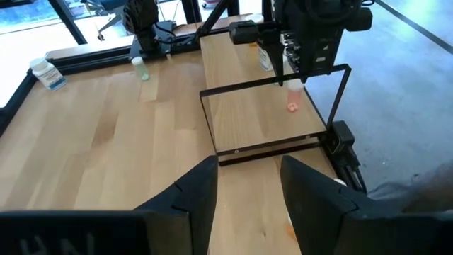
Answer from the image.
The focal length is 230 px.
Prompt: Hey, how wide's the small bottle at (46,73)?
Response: My estimate is 0.05 metres.

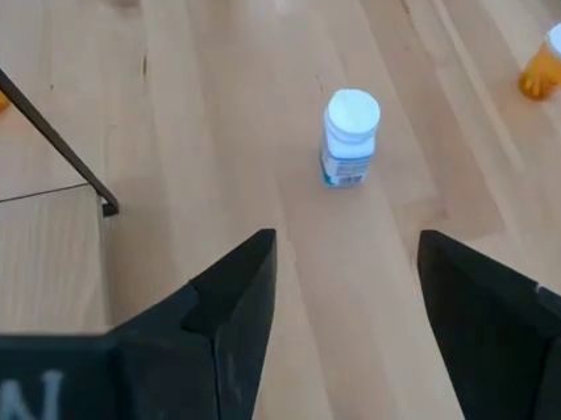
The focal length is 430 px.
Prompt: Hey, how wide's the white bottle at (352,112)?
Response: My estimate is 0.04 metres.

